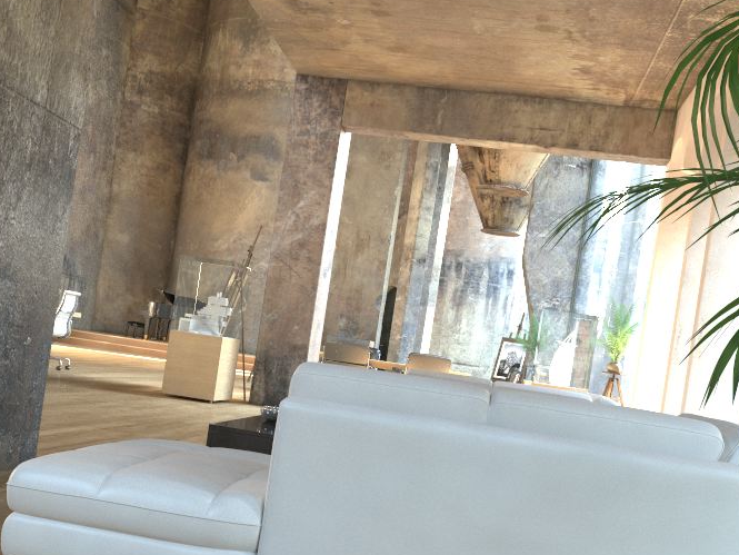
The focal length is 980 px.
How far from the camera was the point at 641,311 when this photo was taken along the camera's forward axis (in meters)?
26.9

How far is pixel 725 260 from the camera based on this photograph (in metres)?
7.95

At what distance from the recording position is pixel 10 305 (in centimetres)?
426

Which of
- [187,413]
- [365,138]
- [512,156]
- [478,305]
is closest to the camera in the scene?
[187,413]

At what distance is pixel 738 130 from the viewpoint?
804 centimetres

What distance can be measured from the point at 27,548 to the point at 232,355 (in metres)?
8.44

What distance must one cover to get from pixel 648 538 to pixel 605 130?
9.21 meters

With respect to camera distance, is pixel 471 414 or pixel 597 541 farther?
pixel 471 414

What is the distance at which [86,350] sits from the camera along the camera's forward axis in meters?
20.0

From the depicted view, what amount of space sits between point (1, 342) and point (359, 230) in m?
14.2

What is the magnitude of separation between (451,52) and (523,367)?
9456 mm

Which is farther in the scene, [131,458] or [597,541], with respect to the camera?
[131,458]

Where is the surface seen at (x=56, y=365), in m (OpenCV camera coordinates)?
(-4.31, 1.20, 13.21)

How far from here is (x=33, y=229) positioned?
4396 millimetres

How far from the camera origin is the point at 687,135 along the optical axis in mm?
10011

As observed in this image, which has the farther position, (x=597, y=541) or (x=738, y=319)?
(x=738, y=319)

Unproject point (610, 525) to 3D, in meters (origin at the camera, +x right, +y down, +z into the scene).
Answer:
(0.57, 0.59, 2.30)

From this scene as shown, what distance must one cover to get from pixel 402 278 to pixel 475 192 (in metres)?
3.87

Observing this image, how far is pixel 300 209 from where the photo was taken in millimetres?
11368

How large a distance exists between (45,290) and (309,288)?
6.75m

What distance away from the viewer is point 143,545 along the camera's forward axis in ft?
7.97

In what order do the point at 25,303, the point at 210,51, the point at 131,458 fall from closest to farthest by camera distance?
the point at 131,458, the point at 25,303, the point at 210,51

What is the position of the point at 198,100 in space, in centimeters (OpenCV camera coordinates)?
(-469, -480, 2704)
